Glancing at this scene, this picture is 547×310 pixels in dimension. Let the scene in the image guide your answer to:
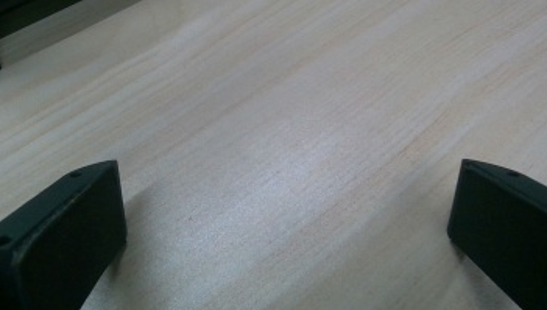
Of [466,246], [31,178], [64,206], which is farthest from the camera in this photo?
[31,178]

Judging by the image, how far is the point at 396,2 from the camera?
6.78 inches

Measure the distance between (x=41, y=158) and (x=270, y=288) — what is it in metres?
0.101

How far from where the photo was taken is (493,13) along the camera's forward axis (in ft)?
0.563

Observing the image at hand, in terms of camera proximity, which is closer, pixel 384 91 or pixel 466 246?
pixel 466 246

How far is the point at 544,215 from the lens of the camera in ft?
0.227

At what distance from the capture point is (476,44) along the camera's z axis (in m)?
0.162

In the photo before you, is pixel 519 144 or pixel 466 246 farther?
pixel 519 144

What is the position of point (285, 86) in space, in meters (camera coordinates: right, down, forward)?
(0.005, -0.030, 0.147)

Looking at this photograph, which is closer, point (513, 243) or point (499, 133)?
point (513, 243)

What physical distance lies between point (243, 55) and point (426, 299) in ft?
0.391

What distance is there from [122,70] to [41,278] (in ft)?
0.356

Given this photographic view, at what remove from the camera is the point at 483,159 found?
0.138 metres

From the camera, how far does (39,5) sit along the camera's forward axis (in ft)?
0.496

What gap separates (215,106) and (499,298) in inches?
4.73

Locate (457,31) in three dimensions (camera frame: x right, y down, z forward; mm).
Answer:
(87, -59, 165)

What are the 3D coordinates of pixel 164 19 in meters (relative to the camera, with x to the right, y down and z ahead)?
(-0.053, -0.066, 0.160)

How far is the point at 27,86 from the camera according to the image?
0.140 meters

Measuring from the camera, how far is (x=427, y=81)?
0.152 meters

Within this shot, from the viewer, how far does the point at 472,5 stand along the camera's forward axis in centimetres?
17.4

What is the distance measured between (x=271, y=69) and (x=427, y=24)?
8.1 cm

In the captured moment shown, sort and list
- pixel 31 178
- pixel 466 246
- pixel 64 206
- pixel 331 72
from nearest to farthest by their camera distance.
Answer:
pixel 64 206 < pixel 466 246 < pixel 31 178 < pixel 331 72

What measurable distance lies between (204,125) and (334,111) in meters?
0.054
